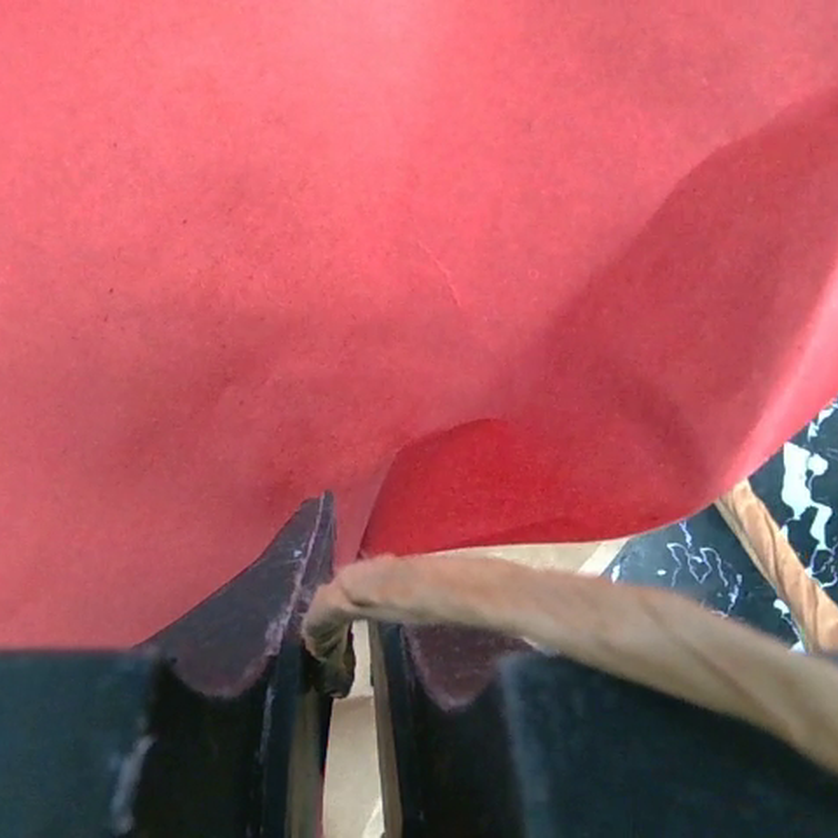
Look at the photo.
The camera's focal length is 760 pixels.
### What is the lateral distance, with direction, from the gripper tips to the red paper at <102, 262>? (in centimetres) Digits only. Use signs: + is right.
-6.5

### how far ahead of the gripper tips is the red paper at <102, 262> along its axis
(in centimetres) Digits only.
7.7

